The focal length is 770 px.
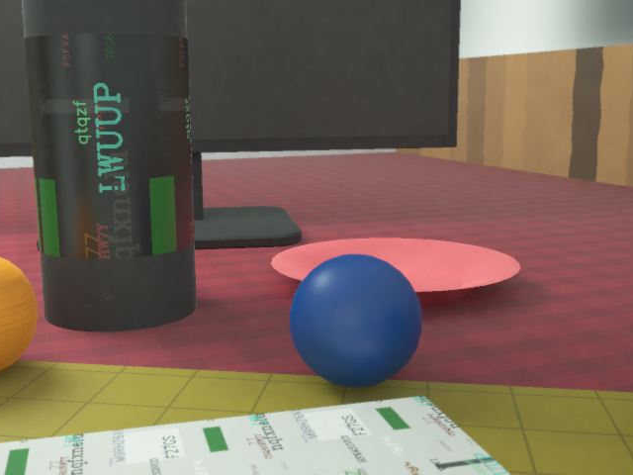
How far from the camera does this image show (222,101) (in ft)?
2.237

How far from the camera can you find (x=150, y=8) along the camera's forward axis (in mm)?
391

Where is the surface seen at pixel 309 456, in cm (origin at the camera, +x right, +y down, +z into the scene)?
(-0.2, 7.0, 24.7)

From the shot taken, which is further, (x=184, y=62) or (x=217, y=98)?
(x=217, y=98)

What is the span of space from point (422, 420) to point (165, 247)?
0.194 m

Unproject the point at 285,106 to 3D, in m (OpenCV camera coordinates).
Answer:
(-0.028, -0.118, 0.692)

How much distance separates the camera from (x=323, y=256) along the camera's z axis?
21.31 inches

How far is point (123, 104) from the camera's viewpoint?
15.36 inches

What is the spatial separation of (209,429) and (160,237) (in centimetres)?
16.8

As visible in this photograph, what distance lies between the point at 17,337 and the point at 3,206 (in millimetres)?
593

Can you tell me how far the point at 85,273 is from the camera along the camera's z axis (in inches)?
15.89

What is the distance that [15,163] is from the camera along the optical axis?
133.4 cm

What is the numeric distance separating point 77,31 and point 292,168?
35.35 inches

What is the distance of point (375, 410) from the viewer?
0.930 ft

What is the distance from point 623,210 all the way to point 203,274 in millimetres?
487

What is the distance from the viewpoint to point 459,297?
47.3cm

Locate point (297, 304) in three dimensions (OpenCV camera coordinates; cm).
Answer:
(-0.8, 2.8, 32.0)

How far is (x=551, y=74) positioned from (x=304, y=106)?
0.574 metres

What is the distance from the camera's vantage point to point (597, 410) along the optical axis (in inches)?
12.21
